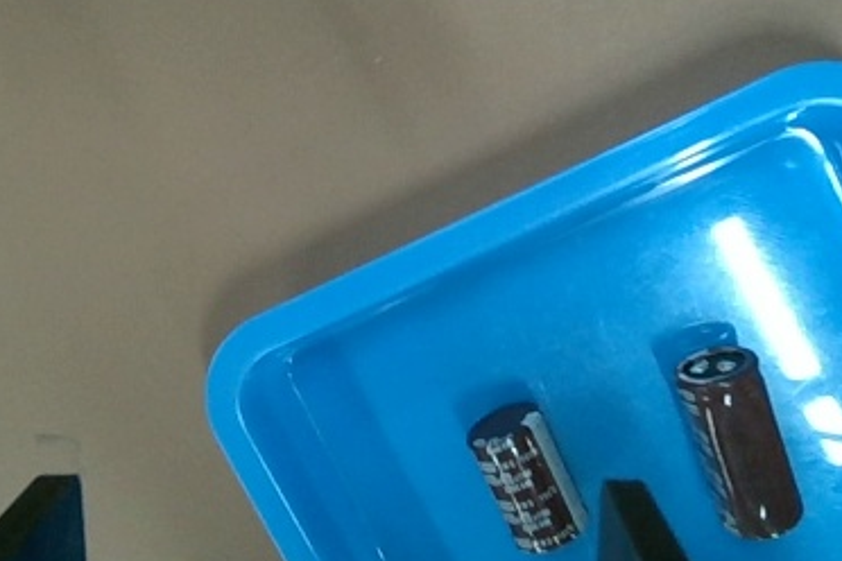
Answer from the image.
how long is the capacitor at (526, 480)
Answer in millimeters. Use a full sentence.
Physically, the capacitor at (526, 480) is about 51 millimeters in length.
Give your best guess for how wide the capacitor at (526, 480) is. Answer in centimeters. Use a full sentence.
A gripper closing on the capacitor at (526, 480) needs an opening of about 2.8 centimeters.
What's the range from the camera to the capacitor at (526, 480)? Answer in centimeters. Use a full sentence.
The distance between the lens and the capacitor at (526, 480) is 30.7 centimeters.
